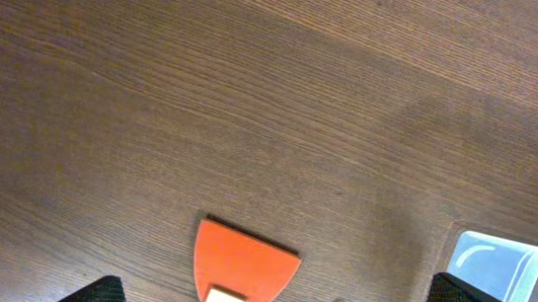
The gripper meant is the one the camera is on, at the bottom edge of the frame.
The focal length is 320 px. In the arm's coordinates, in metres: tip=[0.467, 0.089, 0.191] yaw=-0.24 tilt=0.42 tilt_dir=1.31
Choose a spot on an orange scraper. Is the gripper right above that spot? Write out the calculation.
Orange scraper: pixel (246, 269)
Where the gripper would land: (276, 207)
Offset right in the image ≈ -0.027 m
Offset up in the image ≈ -0.057 m
Image right, in the arm's axes = (cos(yaw), sin(yaw)) = (cos(-0.24), sin(-0.24)) = (0.971, -0.238)
Image up, in the arm's axes = (-sin(yaw), cos(yaw)) = (0.238, 0.971)
Move = offset right × image right + offset up × image up = -0.027 × (0.971, -0.238) + (-0.057) × (0.238, 0.971) = (-0.040, -0.049) m
New position = tip + move = (0.467, 0.089) + (-0.040, -0.049) = (0.427, 0.040) m
Distance to move = √((-0.040)² + (-0.049)²) = 0.063 m
Lined up (within 0.02 m)? 0.063 ≥ 0.02, so no
